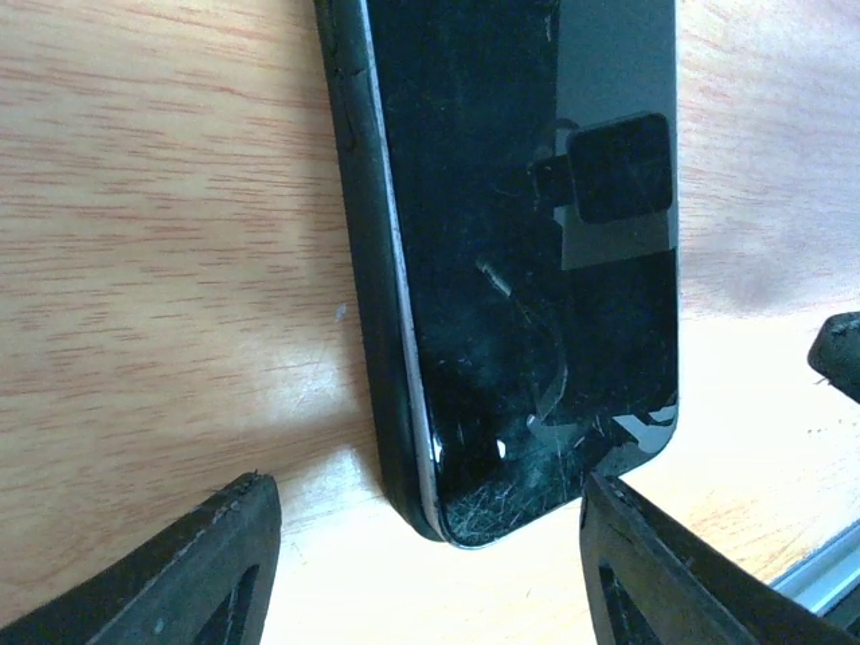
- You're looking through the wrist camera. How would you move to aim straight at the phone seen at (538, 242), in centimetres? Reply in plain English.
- Just 2.1 cm to the right and 4.0 cm up.
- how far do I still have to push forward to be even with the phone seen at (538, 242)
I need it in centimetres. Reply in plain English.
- 3.0 cm forward.
